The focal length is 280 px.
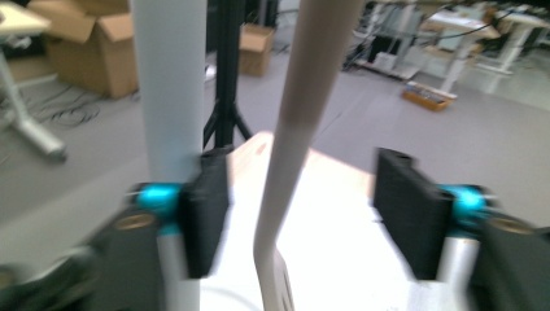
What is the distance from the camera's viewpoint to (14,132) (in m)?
1.483

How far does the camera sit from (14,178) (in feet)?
4.080

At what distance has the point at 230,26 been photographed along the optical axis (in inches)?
44.74

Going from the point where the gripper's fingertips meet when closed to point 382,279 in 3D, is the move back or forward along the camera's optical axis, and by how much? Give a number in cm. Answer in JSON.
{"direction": "forward", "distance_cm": 27.4}

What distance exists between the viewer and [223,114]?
136.6 cm

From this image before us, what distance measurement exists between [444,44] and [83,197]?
13.891ft

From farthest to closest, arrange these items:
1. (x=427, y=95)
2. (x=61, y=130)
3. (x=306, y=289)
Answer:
(x=427, y=95), (x=61, y=130), (x=306, y=289)

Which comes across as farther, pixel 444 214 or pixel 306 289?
pixel 306 289

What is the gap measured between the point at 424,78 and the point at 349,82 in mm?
1118

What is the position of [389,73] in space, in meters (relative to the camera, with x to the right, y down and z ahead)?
(1.304, -0.938, 3.192)

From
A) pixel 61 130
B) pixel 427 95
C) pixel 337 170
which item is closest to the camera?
pixel 337 170

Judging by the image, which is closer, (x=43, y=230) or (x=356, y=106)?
(x=43, y=230)

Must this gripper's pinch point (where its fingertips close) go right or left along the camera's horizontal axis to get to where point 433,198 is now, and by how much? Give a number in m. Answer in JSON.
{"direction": "right", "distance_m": 0.031}

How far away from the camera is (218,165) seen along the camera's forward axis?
8.9cm

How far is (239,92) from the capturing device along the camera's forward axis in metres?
2.289

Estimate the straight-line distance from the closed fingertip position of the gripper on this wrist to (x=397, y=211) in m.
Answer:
0.040

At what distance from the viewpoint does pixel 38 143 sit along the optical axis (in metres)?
1.374

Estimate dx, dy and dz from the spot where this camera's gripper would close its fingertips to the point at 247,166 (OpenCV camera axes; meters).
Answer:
(-0.064, 0.014, 0.433)

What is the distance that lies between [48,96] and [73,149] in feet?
2.205

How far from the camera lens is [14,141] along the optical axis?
142.4 centimetres

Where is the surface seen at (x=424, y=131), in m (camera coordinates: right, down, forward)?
(1.186, -0.190, 2.222)

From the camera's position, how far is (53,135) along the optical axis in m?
1.508

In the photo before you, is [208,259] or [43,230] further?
[43,230]

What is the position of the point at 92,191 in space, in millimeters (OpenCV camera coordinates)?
(-812, 159, 1244)

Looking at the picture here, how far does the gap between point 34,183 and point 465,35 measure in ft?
11.742

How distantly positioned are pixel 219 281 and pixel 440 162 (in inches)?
75.93

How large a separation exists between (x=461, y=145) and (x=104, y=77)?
2.556 meters
